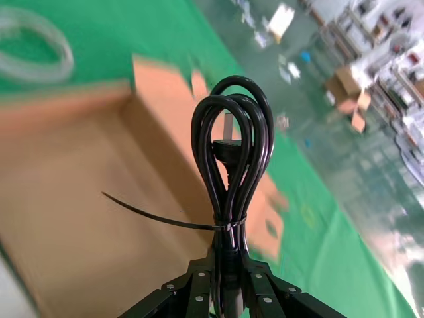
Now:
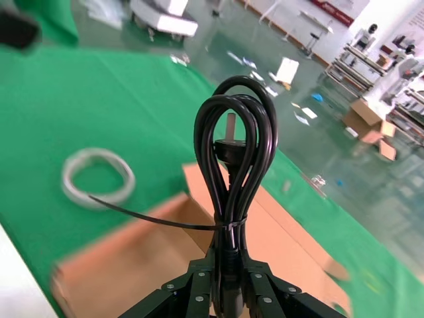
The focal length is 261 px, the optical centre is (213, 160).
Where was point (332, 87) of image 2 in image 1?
[323, 49]
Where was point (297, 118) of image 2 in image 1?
[280, 75]
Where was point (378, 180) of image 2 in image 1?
[343, 149]
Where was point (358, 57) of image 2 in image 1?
[354, 23]
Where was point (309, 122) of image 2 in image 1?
[291, 81]
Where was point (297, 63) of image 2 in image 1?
[292, 14]
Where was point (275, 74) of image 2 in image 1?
[268, 22]
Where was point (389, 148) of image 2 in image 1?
[360, 120]
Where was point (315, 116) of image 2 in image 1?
[298, 75]
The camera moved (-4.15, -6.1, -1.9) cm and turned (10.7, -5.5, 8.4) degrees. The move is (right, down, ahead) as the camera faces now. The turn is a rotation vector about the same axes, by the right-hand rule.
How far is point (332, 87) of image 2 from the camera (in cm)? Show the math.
Match in image 1: (323, 49)
Lens distortion: small
With the camera's turn undone = (323, 49) rotated by (-10.7, 5.5, -8.4) degrees = (332, 84)
Shift in y = 84 - 87 = -3 px, too small to triangulate
Depth ≈ 575.1 cm
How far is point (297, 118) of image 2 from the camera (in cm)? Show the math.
Match in image 1: (280, 75)
Lens distortion: small
With the camera's turn undone = (280, 75) rotated by (-10.7, 5.5, -8.4) degrees = (294, 114)
Shift in y = 114 - 118 = -4 px, too small to triangulate
Depth ≈ 340.9 cm
